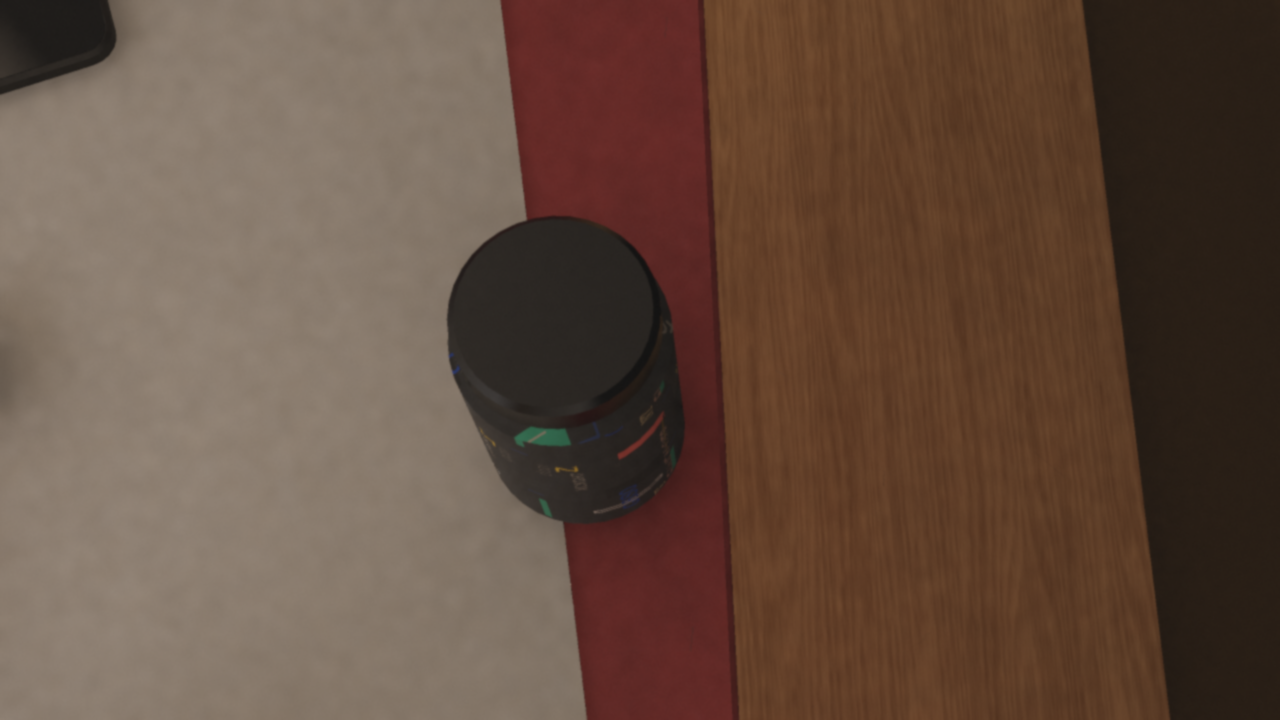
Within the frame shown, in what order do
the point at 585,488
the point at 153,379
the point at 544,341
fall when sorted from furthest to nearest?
the point at 153,379, the point at 585,488, the point at 544,341

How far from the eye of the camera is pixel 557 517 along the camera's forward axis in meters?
0.616

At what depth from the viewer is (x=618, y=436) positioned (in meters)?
0.546

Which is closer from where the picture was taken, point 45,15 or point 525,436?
point 525,436

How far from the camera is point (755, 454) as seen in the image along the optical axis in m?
1.345

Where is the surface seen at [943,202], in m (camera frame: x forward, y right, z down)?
(1.398, 0.215, -0.112)

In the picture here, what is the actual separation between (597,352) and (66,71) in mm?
266

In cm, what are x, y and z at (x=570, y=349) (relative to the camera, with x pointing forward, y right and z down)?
(52.7, -1.9, -0.3)

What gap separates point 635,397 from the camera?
1.770 ft

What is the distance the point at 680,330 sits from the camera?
25.44 inches

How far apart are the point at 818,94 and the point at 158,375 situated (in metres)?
0.857

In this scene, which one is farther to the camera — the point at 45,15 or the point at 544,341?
the point at 45,15

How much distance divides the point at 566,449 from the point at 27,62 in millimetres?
270

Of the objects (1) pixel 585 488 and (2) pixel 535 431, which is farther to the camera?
(1) pixel 585 488

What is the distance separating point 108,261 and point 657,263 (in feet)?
0.608

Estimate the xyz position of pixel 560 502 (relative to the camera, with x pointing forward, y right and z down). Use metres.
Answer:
(0.596, -0.024, 0.043)

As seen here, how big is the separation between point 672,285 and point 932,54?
836 millimetres

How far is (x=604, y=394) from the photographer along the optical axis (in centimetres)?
52.3

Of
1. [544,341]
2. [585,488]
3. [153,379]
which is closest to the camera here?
[544,341]

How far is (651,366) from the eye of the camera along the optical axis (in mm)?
534

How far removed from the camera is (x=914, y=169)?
1.408m

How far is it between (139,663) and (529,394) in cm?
18.1

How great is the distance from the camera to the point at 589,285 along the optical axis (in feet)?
1.749
